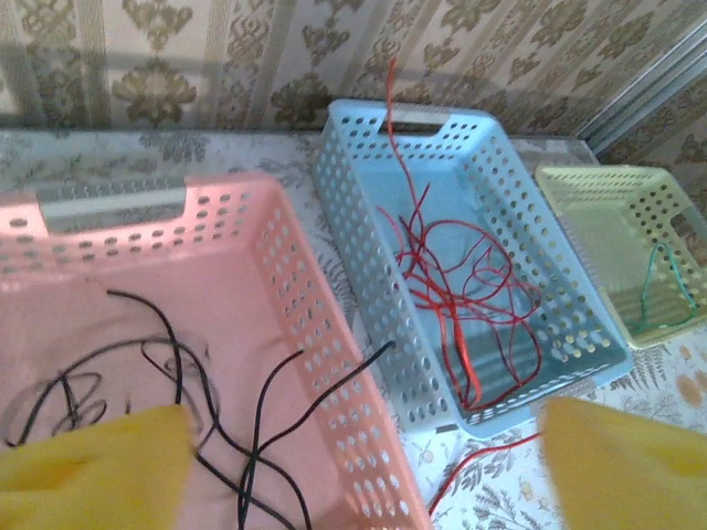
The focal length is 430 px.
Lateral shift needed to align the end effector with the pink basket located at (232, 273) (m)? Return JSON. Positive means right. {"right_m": -0.103}
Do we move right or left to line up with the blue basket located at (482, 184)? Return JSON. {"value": "right"}
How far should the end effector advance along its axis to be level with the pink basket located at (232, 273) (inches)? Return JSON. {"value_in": 9.4}
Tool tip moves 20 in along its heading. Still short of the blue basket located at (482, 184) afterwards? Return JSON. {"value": false}
